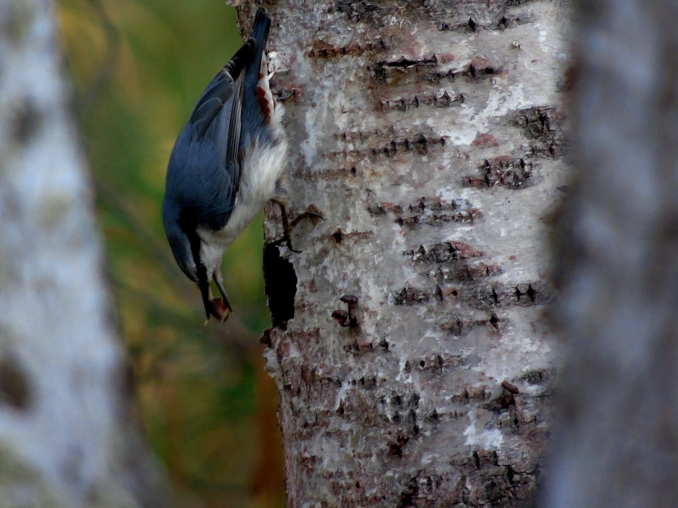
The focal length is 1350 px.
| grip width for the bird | 0.044 metres |
